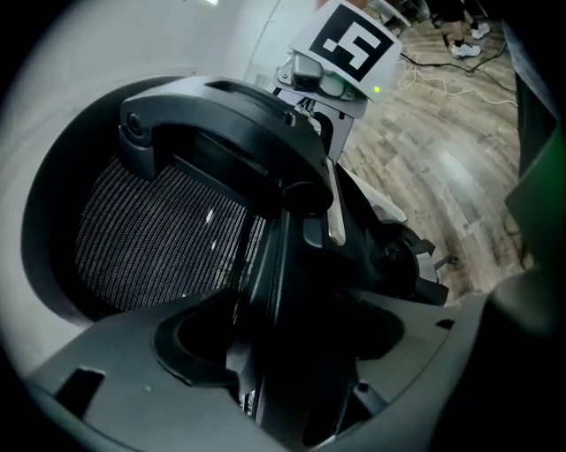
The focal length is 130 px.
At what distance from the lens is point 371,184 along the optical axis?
5.048 feet

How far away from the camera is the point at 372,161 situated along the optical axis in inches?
62.38

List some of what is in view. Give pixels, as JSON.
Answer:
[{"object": "mesh", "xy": [150, 237]}]

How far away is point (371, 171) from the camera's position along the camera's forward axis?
1572 mm
